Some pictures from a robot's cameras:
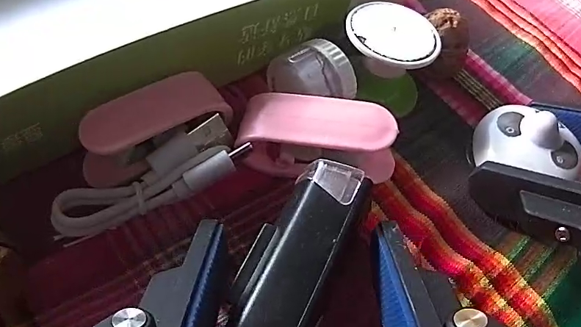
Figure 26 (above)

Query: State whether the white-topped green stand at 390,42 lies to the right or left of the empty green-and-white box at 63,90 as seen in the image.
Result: right
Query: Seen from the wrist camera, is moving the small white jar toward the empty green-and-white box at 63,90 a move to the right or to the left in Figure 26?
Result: left
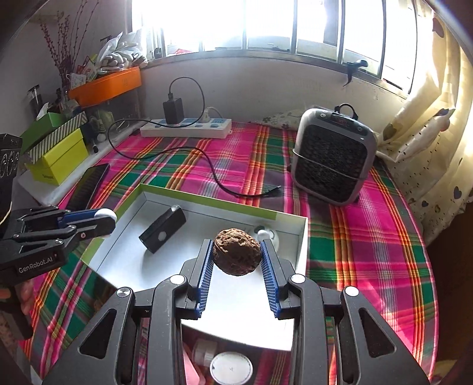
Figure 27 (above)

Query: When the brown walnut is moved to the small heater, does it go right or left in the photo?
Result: right
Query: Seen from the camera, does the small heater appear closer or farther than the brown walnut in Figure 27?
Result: farther
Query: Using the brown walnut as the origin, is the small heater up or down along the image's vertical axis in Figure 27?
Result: up
